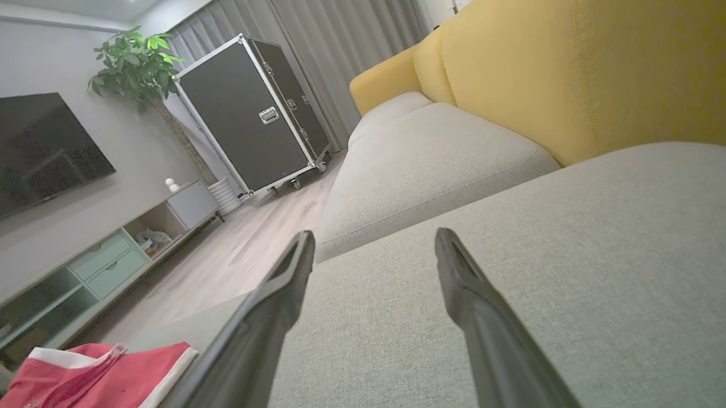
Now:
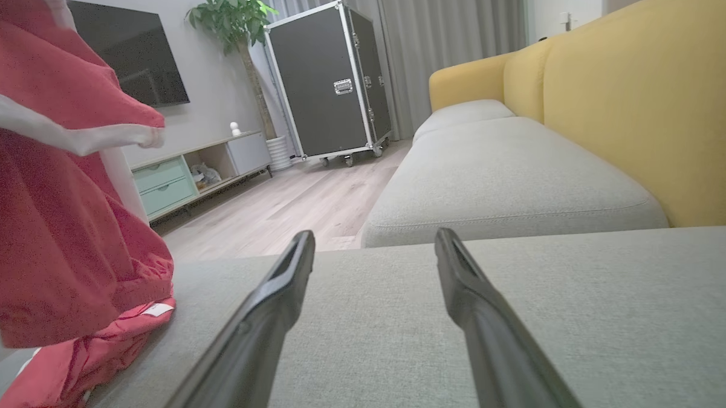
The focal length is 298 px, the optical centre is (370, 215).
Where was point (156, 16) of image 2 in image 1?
[56, 94]
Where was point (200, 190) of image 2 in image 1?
[153, 256]
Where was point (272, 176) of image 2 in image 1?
[224, 220]
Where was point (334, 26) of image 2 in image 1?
[243, 60]
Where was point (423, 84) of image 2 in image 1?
[346, 92]
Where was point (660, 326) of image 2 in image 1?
[525, 260]
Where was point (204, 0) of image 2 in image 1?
[103, 66]
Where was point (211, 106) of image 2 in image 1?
[141, 169]
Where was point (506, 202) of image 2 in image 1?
[424, 188]
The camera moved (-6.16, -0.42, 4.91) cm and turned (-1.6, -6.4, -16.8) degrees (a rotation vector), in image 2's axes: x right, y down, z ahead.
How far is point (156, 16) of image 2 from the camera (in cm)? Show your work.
Same point in image 1: (56, 94)
Lens distortion: too large to triangulate
Estimated depth ≈ 230.4 cm
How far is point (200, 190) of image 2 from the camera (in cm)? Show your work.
Same point in image 1: (153, 256)
Lens distortion: small
With the camera's turn undone = (153, 256) rotated by (1.6, 6.4, 16.8) degrees = (199, 190)
Parallax in x = 199 − 200 = -1 px, too small to triangulate
Estimated depth ≈ 236.5 cm
